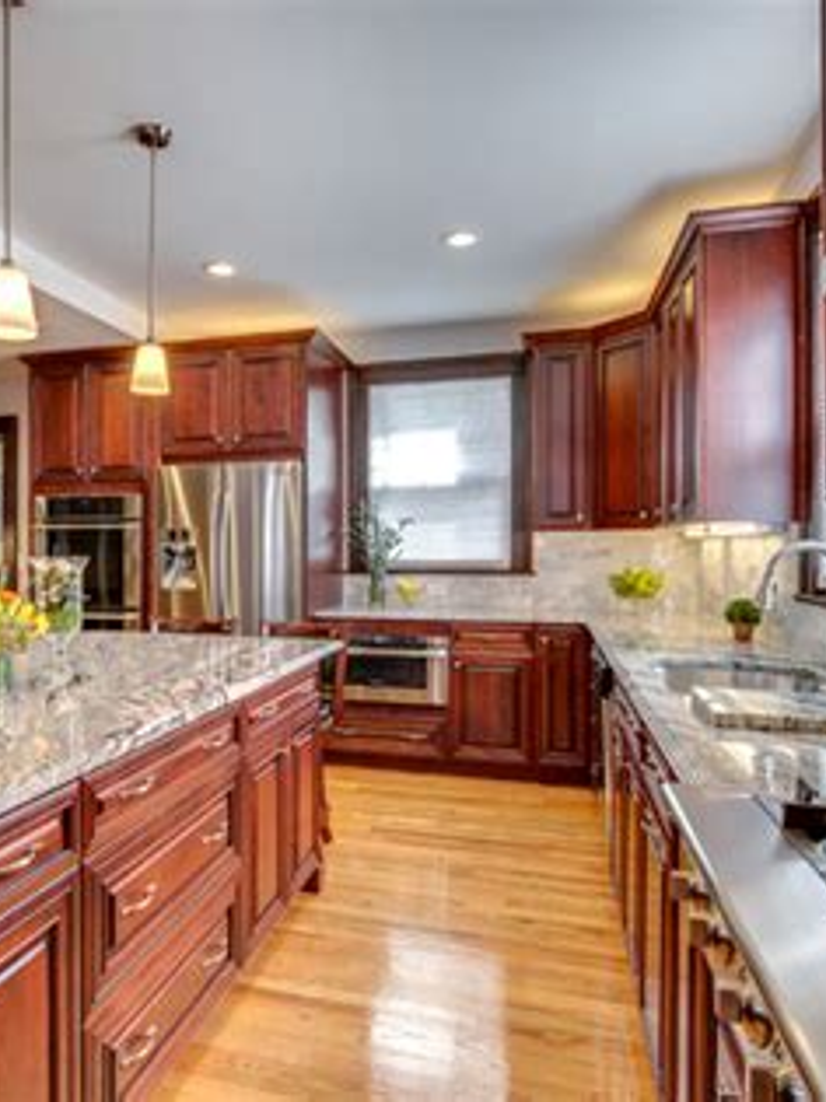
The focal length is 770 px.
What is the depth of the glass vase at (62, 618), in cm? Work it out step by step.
Edges: (58, 556), (58, 681)
Real size ~ 35.3 cm
Apparent size = 681 - 556 = 125 px
Depth = focal length * real size / apparent size = 770 * 35.3 / 125 = 217.4 cm
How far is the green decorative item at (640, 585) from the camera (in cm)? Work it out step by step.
Edges: (608, 582), (665, 582)
Real size ~ 30.1 cm
Apparent size = 665 - 608 = 57 px
Depth = focal length * real size / apparent size = 770 * 30.1 / 57 = 406.6 cm
